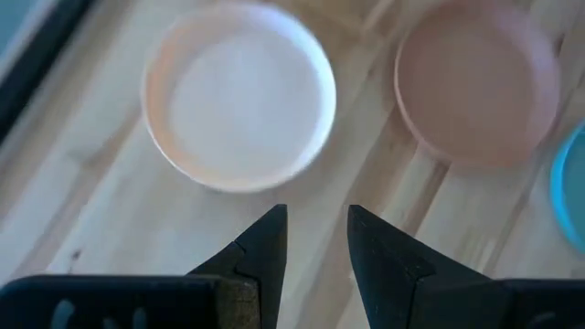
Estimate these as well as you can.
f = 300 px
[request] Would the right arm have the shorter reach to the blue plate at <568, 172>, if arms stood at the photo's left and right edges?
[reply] yes
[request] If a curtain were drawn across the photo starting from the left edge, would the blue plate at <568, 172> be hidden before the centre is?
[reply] no
